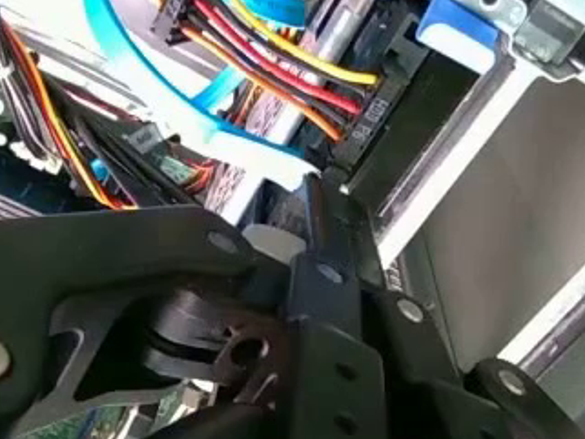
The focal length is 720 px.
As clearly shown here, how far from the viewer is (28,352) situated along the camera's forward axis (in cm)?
7.5

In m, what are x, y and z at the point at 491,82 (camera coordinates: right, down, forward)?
(0.045, -0.031, 0.166)

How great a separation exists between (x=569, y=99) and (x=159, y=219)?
0.19 metres

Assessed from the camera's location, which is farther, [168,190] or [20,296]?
[168,190]

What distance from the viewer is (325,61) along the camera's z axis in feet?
0.53

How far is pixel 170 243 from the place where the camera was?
10.7 centimetres

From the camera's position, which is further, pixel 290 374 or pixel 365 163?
pixel 365 163

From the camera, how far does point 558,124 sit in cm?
25.7

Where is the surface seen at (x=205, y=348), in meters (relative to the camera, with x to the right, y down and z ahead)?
(-0.014, 0.020, 0.110)

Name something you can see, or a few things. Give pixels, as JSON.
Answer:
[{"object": "coloured cables", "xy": [239, 2]}]

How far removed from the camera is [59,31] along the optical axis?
1.031 feet

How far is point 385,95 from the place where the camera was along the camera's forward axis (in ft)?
0.54

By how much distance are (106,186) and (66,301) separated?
0.21 m

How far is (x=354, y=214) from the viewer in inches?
5.91

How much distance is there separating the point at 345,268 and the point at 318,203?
0.03 m

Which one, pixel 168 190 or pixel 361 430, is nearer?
pixel 361 430

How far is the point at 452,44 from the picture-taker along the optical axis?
0.499ft

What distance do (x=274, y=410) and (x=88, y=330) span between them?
0.092ft
